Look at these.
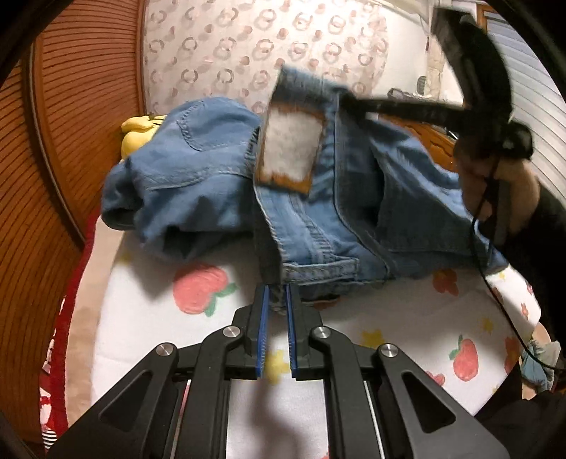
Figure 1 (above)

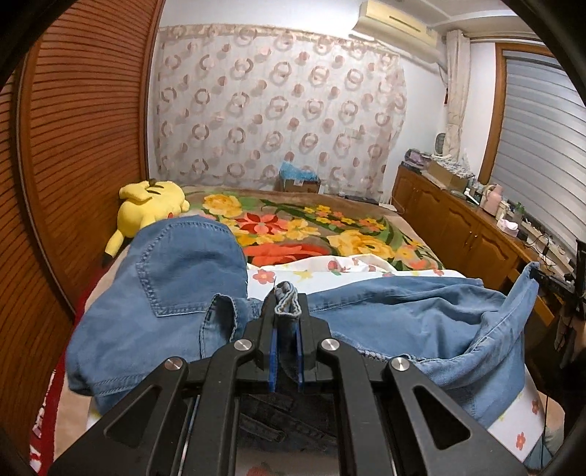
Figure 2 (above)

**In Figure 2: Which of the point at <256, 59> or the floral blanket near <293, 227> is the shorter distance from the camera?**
floral blanket near <293, 227>

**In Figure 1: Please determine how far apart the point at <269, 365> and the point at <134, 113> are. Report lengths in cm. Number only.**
110.5

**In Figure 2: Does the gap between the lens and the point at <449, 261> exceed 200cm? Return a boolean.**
false

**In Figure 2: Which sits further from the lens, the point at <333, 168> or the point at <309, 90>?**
point at <333, 168>

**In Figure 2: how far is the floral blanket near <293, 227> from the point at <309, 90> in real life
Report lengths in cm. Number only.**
129.4

